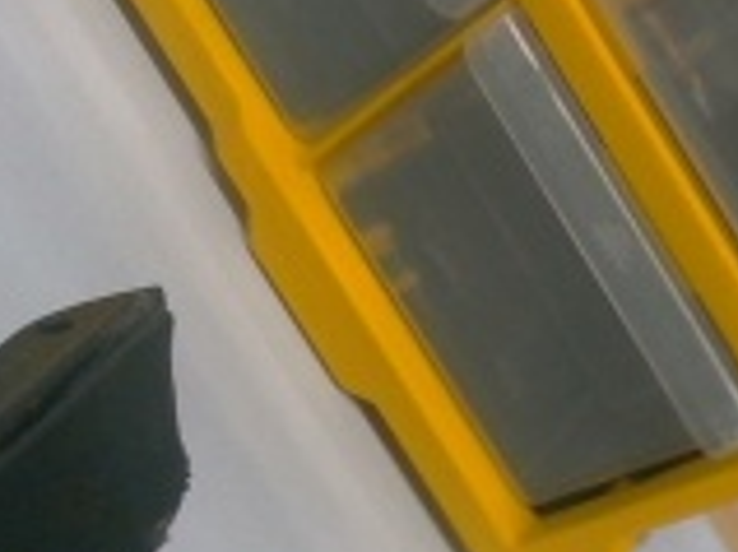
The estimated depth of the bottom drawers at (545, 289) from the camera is 10.0 in.
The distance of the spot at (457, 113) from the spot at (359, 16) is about 1.4 in.
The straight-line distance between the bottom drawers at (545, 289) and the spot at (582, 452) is 1.8 in.
